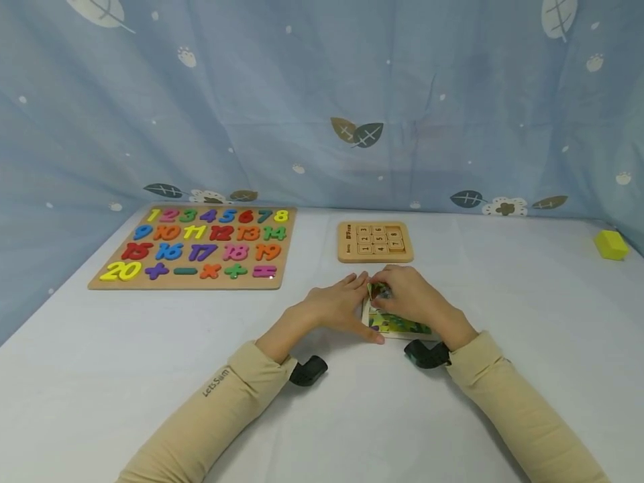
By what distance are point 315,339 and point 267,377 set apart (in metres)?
0.111

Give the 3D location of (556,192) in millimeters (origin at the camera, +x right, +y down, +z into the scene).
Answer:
(467, -109, 569)

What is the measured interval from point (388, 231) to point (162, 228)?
431 mm

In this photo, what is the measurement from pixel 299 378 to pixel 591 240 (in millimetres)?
614

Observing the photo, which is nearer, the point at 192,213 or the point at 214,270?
the point at 214,270

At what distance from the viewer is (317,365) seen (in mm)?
383

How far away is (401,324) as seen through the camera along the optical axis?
43.5 centimetres

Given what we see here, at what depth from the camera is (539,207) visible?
0.595 m

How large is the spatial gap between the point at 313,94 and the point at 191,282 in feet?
1.253

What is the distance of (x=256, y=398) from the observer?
0.326 meters

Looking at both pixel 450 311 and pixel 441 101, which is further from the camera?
pixel 441 101

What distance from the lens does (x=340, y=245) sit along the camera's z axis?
0.568m

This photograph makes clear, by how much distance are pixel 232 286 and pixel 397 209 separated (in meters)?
0.364

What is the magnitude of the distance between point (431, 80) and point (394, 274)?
33.4cm

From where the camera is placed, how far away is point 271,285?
0.514 meters

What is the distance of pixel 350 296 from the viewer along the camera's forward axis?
41.6 centimetres

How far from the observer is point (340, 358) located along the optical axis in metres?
0.409

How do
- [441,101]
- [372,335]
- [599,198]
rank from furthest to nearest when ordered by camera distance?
1. [599,198]
2. [441,101]
3. [372,335]

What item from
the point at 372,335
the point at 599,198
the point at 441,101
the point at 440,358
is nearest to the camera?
the point at 440,358

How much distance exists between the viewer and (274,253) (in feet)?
1.845

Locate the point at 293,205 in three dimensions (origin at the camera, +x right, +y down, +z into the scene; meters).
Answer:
(-0.059, -0.085, 0.668)

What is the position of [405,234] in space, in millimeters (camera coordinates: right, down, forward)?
(160, -15, 582)

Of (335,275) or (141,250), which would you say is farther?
(141,250)
